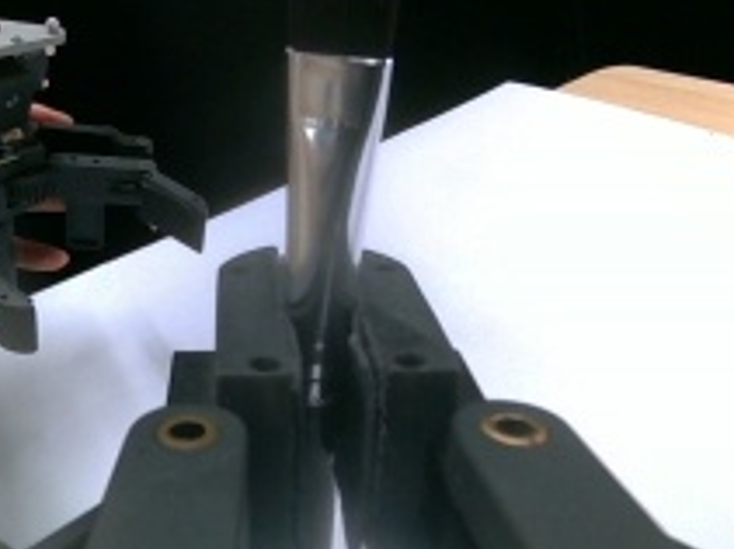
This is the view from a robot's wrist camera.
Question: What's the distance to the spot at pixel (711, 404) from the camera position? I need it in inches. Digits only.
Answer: 12.5

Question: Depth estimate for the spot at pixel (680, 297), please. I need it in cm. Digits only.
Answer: 37.5

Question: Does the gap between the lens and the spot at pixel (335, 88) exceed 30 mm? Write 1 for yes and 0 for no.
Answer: 1

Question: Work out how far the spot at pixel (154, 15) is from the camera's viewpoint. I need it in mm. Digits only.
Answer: 1179

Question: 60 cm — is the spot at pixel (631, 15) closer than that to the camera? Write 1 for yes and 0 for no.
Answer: 0

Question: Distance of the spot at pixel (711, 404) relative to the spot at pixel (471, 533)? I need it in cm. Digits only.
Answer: 27.2

